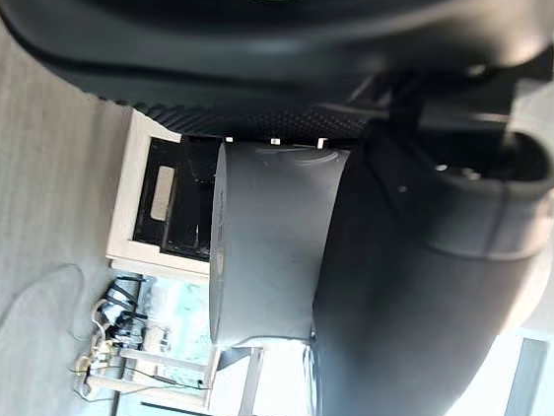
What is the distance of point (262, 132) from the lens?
0.079 metres

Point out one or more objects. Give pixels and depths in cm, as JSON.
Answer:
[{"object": "cup wall", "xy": [263, 249], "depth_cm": 7.1}]

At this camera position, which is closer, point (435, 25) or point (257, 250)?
point (435, 25)

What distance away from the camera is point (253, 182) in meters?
0.076

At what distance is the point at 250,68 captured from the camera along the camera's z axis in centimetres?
4.5

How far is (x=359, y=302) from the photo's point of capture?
0.178 ft

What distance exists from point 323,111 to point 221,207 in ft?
0.128

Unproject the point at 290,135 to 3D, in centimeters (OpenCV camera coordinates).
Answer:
(0.4, -2.0, 8.2)

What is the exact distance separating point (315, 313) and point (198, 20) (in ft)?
0.195

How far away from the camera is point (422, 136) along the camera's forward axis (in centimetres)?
4.6

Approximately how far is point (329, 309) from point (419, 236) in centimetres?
2.6

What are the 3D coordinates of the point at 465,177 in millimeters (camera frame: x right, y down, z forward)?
(27, -4, 42)

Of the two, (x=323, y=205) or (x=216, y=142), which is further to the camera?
(x=216, y=142)

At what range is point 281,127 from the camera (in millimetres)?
74

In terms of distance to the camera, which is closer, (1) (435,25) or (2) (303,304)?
(1) (435,25)

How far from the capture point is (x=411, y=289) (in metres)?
0.048

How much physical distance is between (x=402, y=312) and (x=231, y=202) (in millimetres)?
45

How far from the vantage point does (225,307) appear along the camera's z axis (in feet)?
0.238
